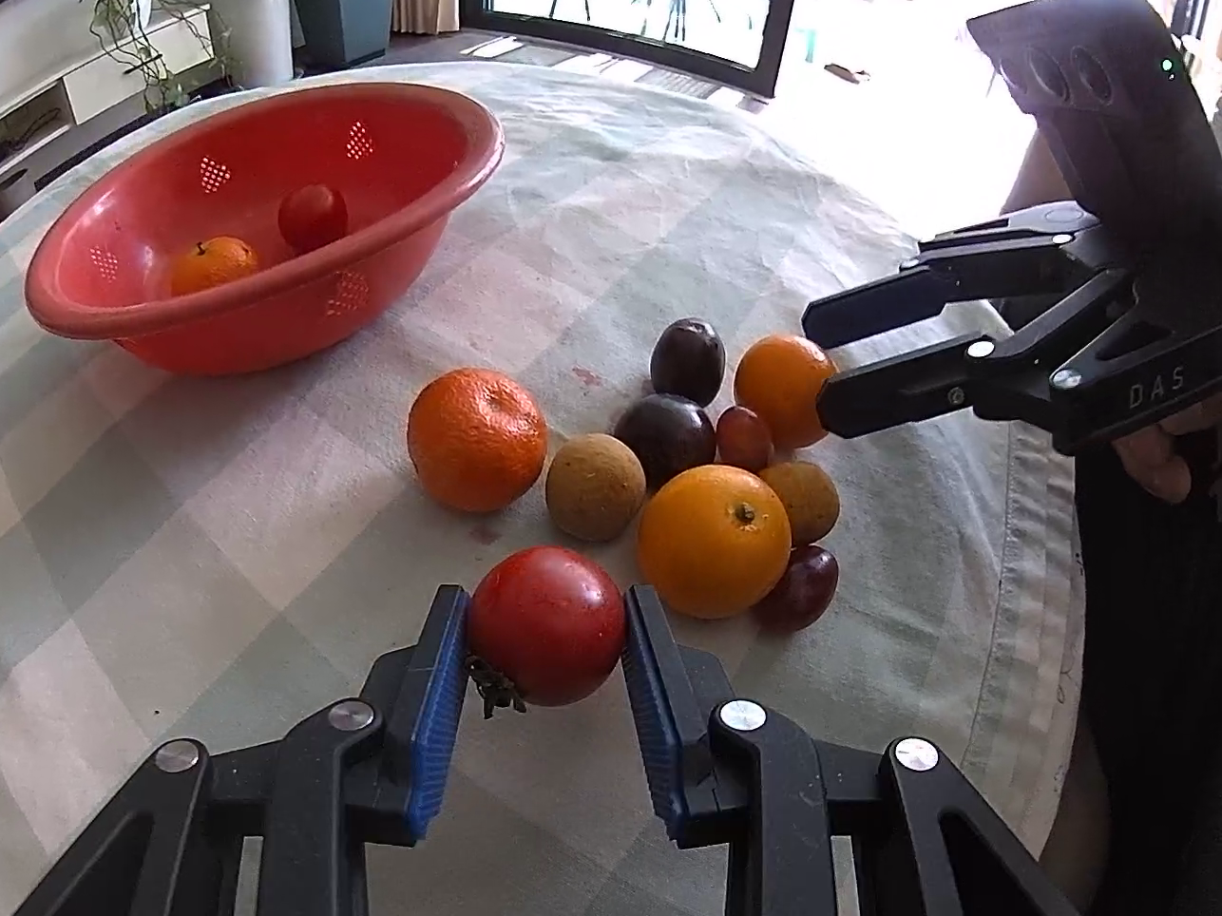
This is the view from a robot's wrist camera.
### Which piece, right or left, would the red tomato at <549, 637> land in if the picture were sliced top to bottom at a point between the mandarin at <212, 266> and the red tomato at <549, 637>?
Right.

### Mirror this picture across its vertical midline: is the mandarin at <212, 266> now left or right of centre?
Right.

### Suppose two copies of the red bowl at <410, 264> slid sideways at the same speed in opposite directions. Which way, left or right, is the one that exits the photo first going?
Left.

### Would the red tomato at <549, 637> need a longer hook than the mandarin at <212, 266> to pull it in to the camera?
No.

